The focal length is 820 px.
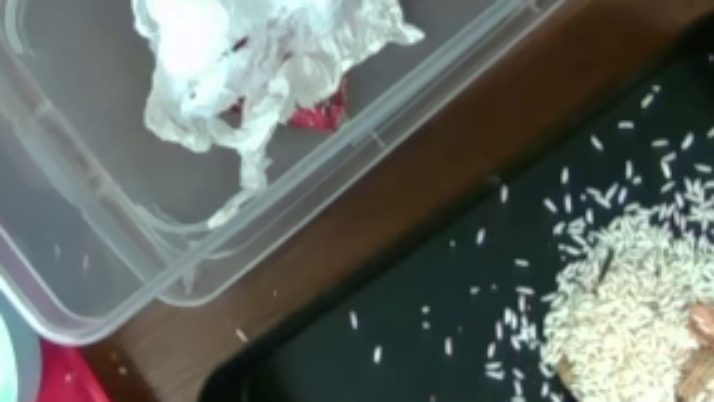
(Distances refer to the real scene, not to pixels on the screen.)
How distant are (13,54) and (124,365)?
0.15m

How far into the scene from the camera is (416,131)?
35.1 centimetres

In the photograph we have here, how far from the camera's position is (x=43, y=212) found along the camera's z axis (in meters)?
0.31

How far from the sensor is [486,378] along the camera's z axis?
34.8 centimetres

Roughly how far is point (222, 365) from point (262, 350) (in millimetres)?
18

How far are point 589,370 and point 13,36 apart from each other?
0.955 ft

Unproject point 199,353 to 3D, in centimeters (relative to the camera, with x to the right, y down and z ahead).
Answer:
(-7.0, 6.7, 36.2)

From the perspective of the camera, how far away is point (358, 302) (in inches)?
13.88

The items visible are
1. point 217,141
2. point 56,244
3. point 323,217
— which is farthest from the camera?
point 323,217

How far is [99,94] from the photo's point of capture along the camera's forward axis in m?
0.36

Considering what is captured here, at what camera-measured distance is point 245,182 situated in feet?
1.12

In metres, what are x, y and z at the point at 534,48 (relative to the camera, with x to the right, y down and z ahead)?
(0.074, -0.064, 0.346)

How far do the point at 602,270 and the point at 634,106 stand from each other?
2.70 inches

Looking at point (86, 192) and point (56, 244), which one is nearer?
point (56, 244)

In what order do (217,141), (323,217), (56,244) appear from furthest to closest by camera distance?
(323,217) > (217,141) > (56,244)

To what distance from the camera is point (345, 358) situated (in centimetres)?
35.4

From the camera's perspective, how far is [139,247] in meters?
0.35

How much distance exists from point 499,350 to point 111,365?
170 mm

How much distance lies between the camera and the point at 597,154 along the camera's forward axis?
13.46 inches

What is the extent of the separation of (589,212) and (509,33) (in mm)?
81

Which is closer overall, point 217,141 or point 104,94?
point 217,141

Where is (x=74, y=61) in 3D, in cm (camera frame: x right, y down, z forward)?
(-12.9, -6.3, 36.1)
